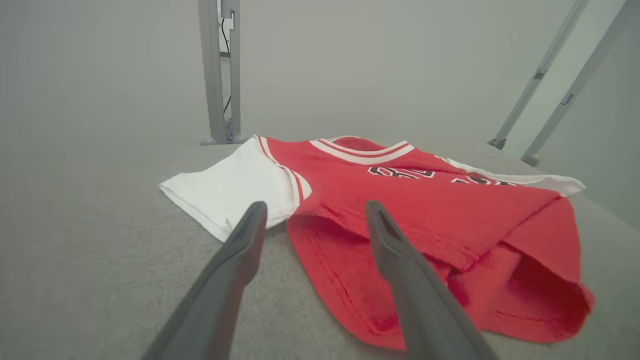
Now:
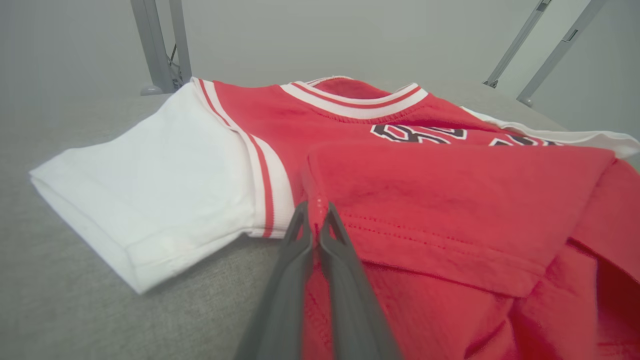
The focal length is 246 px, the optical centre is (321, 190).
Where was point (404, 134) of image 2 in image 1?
[390, 173]
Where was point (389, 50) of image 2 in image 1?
[400, 114]
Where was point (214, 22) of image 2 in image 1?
[262, 94]
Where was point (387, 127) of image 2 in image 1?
[379, 168]
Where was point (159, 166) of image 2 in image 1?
[236, 185]
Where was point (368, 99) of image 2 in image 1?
[369, 151]
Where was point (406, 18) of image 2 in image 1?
[414, 90]
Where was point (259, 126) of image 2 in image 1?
[296, 165]
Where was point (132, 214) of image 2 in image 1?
[223, 208]
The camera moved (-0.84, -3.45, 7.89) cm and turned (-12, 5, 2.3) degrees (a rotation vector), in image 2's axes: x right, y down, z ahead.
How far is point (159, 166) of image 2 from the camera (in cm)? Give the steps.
Match in image 1: (236, 185)
Lens distortion: small
Corrected for the turn = (236, 185) rotated by (12, -5, -2.3) degrees = (207, 135)
Disparity in x = 207 - 159 = 48 px
Pixels from centre = 207 - 321 = -114 px
Depth = (focal length * move right - pixels from centre * move ahead) / disparity = (246 * (-0.84) - (-114) * 7.89) / 48 = (-206.64 - (-899.46)) / 48 = 692.82 / 48 = 14.4 cm
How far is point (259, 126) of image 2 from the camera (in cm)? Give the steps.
Match in image 1: (296, 165)
Lens distortion: small
Corrected for the turn = (296, 165) rotated by (12, -5, -2.3) degrees = (270, 112)
Disparity in y = 112 - 126 = -14 px
Pixels from centre = 112 - 190 = -78 px
Depth = (focal length * move down - pixels from centre * move ahead) / disparity = (246 * (-3.45) - (-78) * 7.89) / (-14) = (-848.7 - (-615.42)) / (-14) = -233.28 / (-14) = 16.7 cm
